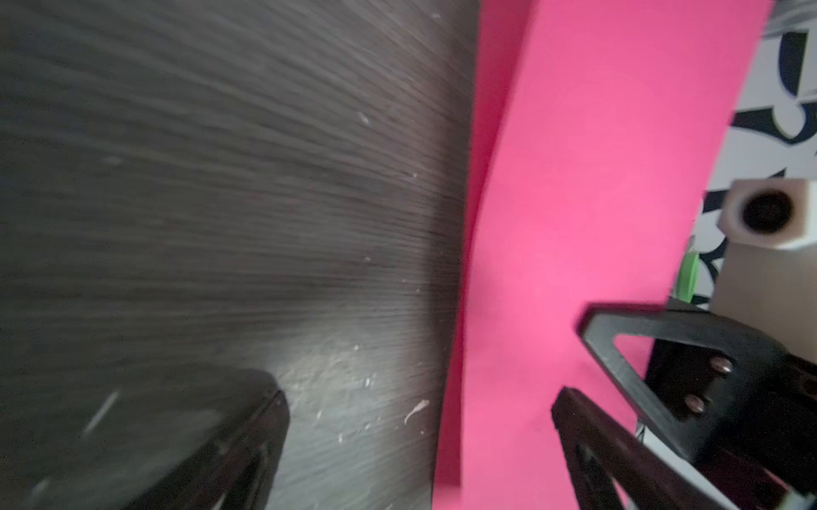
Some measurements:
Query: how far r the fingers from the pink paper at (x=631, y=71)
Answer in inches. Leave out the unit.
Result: 5.4
